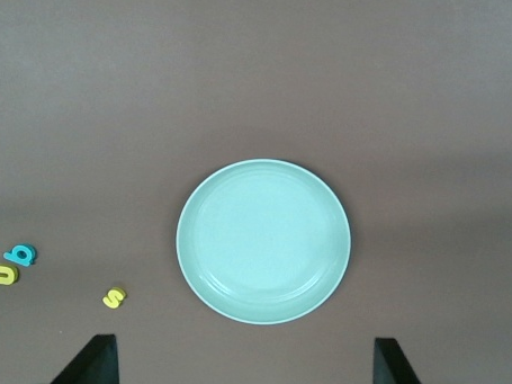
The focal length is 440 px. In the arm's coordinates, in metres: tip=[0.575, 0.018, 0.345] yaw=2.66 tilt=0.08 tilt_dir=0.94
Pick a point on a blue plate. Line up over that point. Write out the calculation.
Blue plate: pixel (265, 234)
Where the gripper would land: (269, 184)
Offset right in the image ≈ -0.007 m
Offset up in the image ≈ -0.061 m
Image right, in the arm's axes = (cos(yaw), sin(yaw)) = (cos(2.66), sin(2.66)) = (-0.886, 0.463)
Image up, in the arm's axes = (-sin(yaw), cos(yaw)) = (-0.463, -0.886)
Move = offset right · image right + offset up · image up = -0.007 · (-0.886, 0.463) + (-0.061) · (-0.463, -0.886) = (0.034, 0.051) m
Target = tip + move = (0.575, 0.018) + (0.034, 0.051) = (0.609, 0.069) m
Length of the move = √(0.034² + 0.051²) = 0.061 m
Lined up before moving (within 0.02 m)? 0.061 ≥ 0.02, so no
